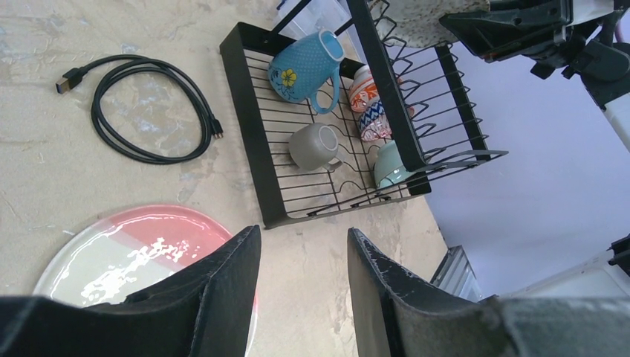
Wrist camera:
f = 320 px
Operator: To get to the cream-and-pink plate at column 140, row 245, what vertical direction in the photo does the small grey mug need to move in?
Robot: down
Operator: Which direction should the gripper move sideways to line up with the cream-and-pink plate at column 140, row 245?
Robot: left
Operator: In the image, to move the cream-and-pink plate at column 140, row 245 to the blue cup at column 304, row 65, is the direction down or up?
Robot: up
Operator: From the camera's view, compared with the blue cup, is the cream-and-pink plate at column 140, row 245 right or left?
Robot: left
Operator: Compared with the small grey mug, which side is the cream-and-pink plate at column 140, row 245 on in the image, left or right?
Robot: left
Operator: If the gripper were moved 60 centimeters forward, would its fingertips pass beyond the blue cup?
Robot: yep
